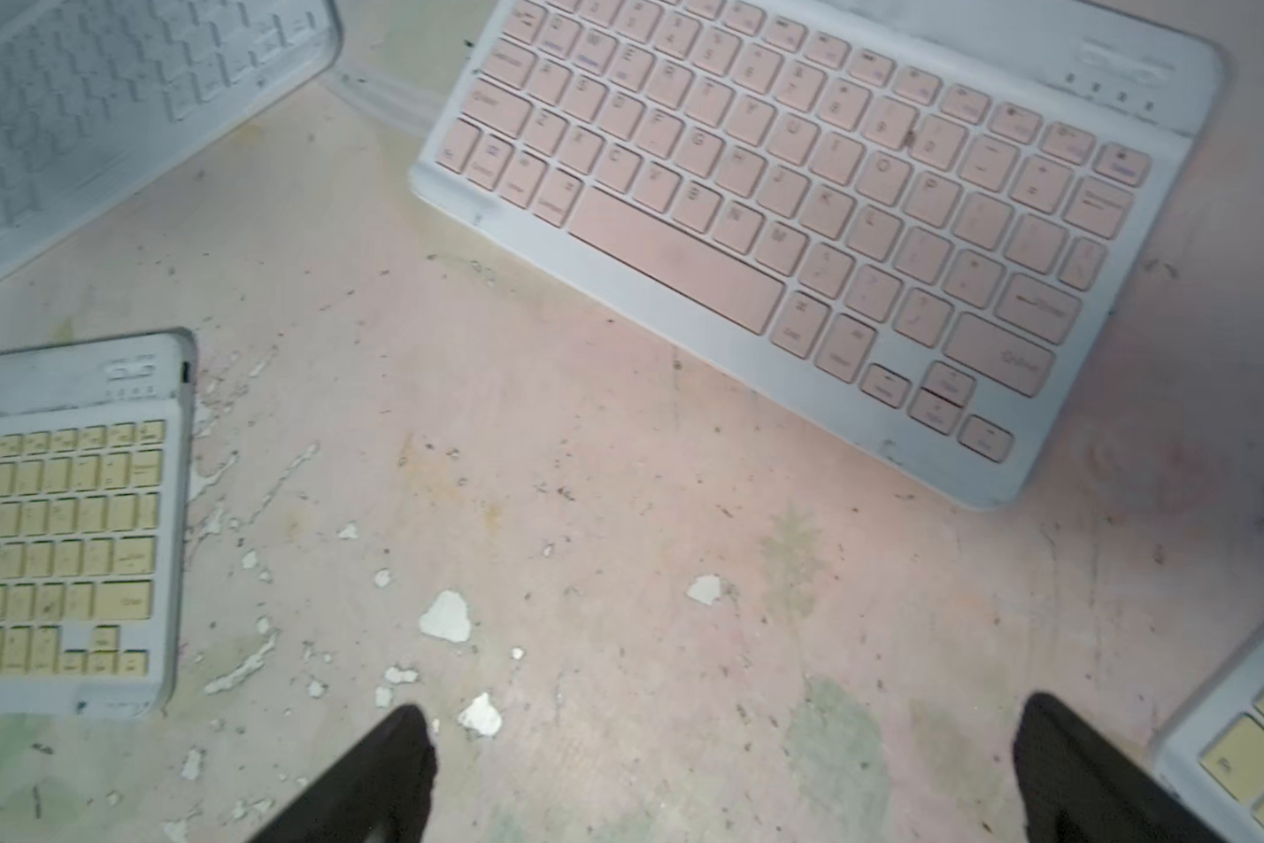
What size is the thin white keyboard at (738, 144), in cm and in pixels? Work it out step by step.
True span ≈ 25.6 cm
Edge pixels: (494, 18), (1096, 329)
Span in the image = sqrt((1096 - 494)^2 + (329 - 18)^2) = 678 px
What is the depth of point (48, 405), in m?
0.28
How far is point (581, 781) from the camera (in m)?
0.21
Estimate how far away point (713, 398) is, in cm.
21.3
